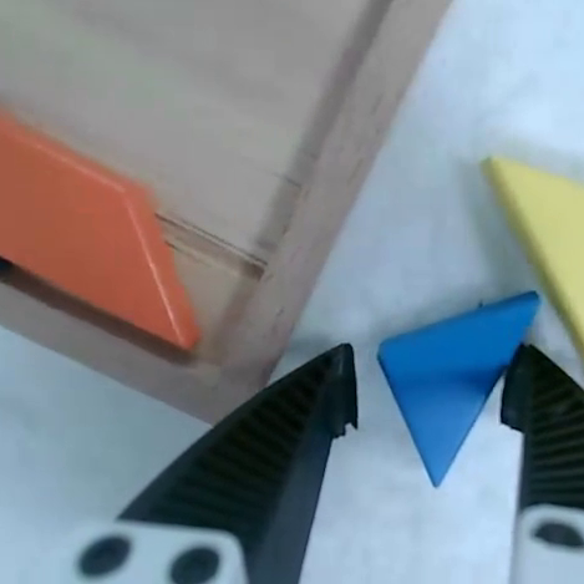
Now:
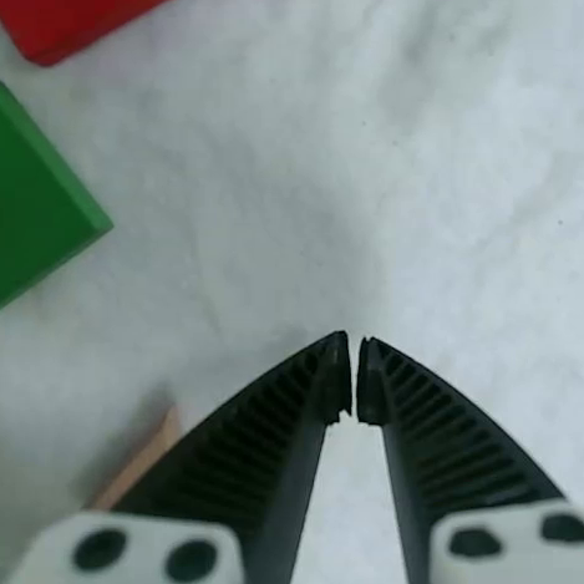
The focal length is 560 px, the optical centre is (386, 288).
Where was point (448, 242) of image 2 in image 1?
out of view
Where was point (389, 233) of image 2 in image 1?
out of view
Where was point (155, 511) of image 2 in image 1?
on the gripper
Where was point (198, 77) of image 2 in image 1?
out of view
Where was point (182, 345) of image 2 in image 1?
out of view
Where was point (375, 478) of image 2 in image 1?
out of view
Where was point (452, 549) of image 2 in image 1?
on the gripper
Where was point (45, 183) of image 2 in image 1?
out of view
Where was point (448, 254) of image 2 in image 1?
out of view
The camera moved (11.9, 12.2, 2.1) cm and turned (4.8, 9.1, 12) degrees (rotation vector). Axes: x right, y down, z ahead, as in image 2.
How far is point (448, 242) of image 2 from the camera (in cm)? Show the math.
Match in image 1: out of view, so can't triangulate
Estimated depth ≈ 12.5 cm
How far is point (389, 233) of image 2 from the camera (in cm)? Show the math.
Match in image 1: out of view, so can't triangulate
Estimated depth ≈ 12.4 cm
